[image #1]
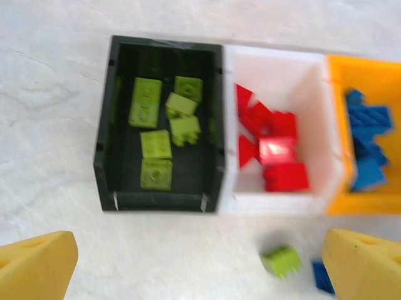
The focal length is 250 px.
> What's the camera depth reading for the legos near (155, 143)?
28.8 cm
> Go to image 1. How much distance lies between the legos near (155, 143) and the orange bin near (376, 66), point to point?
27.9 cm
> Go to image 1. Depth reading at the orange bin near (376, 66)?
29.1 cm
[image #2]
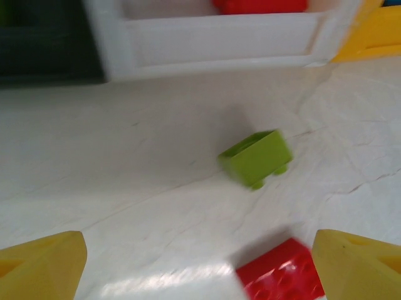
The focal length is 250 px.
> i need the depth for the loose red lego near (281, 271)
14.7 cm
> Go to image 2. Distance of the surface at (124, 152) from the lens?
15.1 cm
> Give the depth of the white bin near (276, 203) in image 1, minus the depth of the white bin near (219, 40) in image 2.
14.9 cm
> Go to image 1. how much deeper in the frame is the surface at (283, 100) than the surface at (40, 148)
5.4 cm
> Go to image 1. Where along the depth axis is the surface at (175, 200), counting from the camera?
25.4 cm
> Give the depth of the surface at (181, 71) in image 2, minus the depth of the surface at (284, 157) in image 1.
-16.3 cm
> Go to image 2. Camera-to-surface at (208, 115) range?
15.8 cm
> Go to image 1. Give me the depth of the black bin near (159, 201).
25.3 cm
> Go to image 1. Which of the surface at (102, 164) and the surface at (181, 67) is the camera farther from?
the surface at (181, 67)
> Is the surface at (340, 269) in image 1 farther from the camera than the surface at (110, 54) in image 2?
nope
